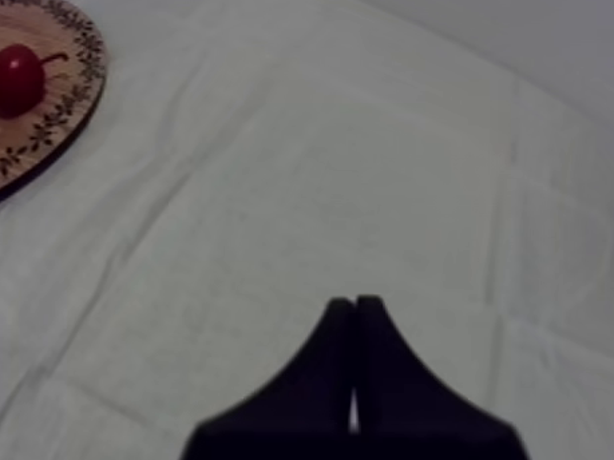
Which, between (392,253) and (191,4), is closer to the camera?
(392,253)

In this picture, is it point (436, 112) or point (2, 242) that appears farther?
point (436, 112)

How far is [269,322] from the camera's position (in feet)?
0.972

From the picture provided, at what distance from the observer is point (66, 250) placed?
309mm

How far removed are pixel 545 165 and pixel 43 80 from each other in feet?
1.524

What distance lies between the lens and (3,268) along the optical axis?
0.294 m

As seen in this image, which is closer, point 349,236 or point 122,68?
point 349,236

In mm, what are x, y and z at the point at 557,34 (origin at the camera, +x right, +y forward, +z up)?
(285, 524, 231)

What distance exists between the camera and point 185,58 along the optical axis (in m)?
0.462

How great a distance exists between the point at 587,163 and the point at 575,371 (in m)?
0.269

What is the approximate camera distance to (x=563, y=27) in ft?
1.694

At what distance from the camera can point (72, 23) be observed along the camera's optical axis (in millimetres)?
466

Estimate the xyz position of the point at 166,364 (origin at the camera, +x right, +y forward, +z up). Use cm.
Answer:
(-7.8, 27.0, -7.3)

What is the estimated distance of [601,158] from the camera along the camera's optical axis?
0.500 metres

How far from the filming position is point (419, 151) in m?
0.429

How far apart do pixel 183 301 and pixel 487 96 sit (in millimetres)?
389

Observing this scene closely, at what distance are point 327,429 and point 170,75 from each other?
0.435m

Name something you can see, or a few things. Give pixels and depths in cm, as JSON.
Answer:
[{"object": "small red fruit", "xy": [15, 80], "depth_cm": 36.3}, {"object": "wooden board", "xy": [72, 86], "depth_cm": 40.0}, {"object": "grey-white cloth", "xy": [447, 173], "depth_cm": 41.8}]
